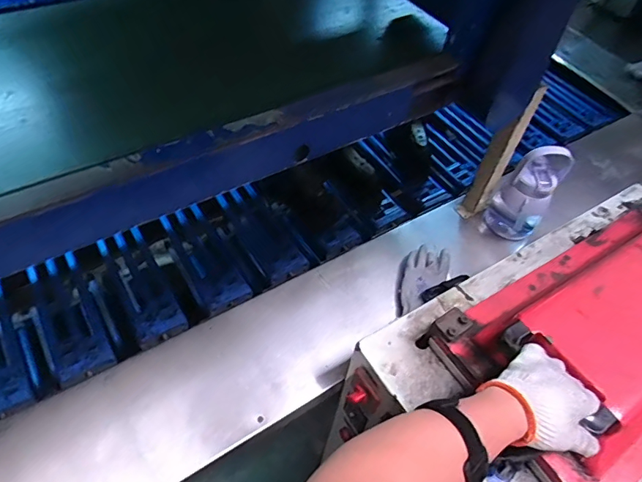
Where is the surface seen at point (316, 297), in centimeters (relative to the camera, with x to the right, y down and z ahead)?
(-0.9, 11.4, 94.4)

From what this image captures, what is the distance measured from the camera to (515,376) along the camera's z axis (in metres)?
0.511

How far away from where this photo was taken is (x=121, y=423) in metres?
0.747

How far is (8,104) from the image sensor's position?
1.962 feet

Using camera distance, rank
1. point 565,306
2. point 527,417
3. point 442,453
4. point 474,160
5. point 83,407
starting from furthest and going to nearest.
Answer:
point 474,160
point 83,407
point 565,306
point 527,417
point 442,453

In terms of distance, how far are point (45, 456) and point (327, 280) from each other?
1.864 ft

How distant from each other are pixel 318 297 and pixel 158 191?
471 mm

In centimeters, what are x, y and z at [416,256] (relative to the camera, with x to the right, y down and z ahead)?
(20.4, 3.4, 99.3)

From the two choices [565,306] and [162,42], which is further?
[162,42]

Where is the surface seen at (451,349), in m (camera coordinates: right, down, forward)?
(0.188, 0.156, 0.666)

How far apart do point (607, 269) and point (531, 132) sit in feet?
2.909

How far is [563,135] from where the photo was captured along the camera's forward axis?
4.994ft

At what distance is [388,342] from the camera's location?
0.708 m

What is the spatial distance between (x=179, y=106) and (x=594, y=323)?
82.7 centimetres

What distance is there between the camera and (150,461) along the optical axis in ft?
2.369

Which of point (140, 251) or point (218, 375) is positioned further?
point (140, 251)

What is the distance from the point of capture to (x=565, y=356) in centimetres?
57.1

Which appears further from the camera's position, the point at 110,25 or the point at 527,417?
the point at 110,25

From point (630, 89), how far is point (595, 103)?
0.103 metres

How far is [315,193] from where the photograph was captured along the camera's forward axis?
1.108 metres

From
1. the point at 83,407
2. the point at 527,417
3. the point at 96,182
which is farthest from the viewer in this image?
the point at 83,407

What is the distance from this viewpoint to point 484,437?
1.467 feet

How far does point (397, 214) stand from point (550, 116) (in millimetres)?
797
